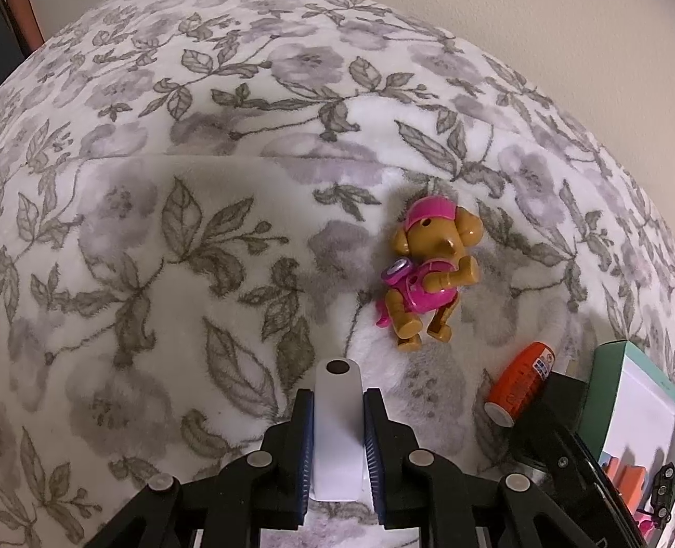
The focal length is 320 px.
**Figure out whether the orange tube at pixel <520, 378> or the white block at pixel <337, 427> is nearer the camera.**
The white block

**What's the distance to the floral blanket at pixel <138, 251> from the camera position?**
158 mm

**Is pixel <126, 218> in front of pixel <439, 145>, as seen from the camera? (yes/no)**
Yes

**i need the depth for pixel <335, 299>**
166 mm

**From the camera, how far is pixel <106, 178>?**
167 mm

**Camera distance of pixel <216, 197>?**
173 mm

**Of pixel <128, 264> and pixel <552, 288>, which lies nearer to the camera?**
Pixel <128, 264>

